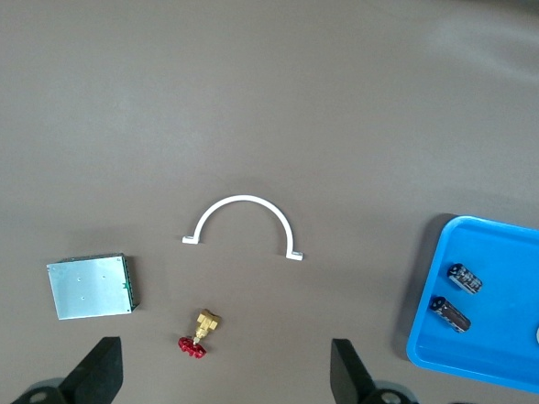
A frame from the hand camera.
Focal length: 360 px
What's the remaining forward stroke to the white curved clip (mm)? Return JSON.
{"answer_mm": 418}
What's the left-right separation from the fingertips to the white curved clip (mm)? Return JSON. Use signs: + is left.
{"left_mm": 87}
